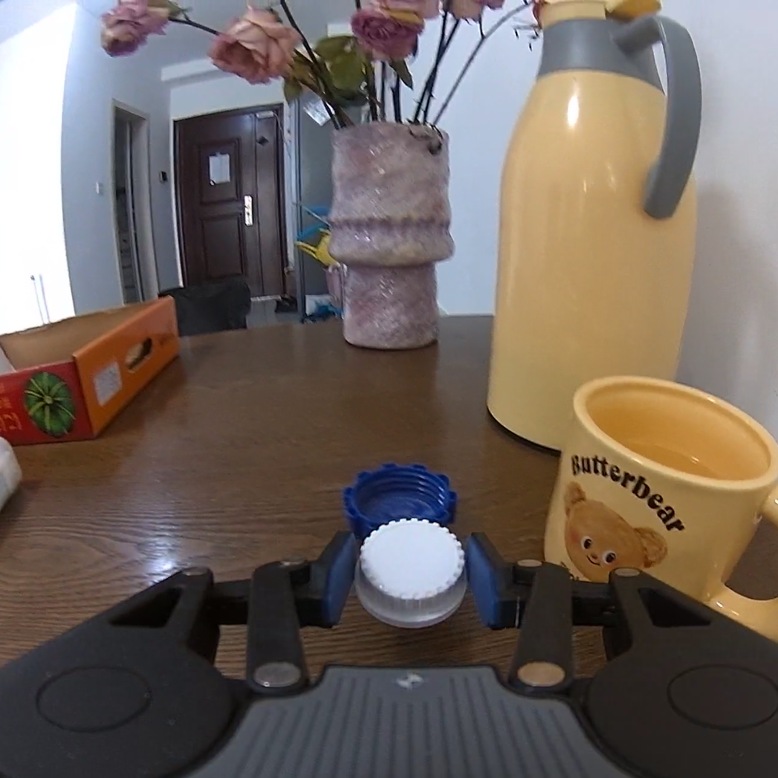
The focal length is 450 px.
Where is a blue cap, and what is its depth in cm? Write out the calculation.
Position in the image: (399, 499)
Endpoints: (343, 506), (452, 489)
Size in pixels = √((452 - 343)² + (506 - 489)²) = 110 px
Physical size ≈ 5.3 cm
Depth = focal length × physical size / size in pixels = 450 × 5.3 / 110 = 21.7 cm
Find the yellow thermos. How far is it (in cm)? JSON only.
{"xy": [590, 242], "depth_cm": 22.6}
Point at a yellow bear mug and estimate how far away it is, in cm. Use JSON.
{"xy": [669, 508], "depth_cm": 13.3}
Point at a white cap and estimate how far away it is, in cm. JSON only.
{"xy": [410, 575], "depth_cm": 13.0}
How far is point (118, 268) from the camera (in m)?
2.827
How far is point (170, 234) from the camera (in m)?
3.790
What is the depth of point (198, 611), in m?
0.072
